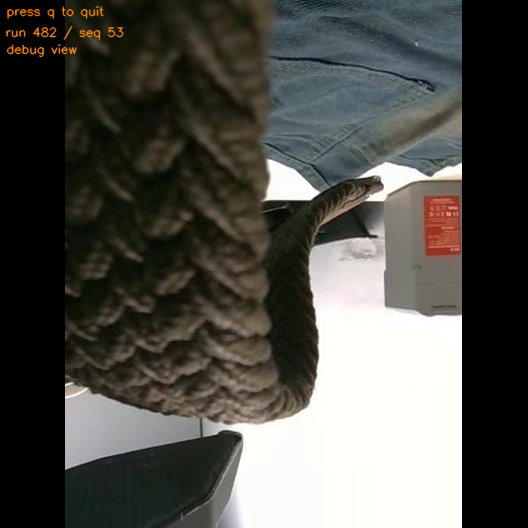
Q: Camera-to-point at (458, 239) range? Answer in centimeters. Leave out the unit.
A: 53.4
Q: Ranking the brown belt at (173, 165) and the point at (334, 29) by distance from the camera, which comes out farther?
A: point at (334, 29)
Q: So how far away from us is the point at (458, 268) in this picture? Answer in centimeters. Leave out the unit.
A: 53.7
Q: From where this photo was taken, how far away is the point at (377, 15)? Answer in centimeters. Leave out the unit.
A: 21.6
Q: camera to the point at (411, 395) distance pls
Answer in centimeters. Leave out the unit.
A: 87.1
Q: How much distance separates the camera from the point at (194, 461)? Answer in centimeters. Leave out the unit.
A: 7.8
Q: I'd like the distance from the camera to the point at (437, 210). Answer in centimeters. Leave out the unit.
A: 53.6
